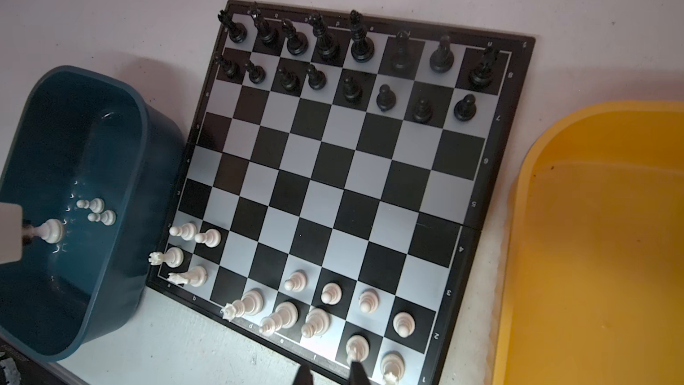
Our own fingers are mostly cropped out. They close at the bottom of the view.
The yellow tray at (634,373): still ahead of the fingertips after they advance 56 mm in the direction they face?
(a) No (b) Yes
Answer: b
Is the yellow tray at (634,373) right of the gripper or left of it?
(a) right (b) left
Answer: a
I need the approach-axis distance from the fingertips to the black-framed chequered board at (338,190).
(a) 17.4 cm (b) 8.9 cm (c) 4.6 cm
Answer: a
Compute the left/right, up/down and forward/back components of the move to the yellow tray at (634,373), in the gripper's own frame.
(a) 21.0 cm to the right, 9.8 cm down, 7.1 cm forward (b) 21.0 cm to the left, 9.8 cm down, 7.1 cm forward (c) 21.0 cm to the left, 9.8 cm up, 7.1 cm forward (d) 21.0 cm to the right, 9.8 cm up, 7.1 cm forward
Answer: a
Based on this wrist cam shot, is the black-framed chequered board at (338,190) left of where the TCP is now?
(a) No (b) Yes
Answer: a
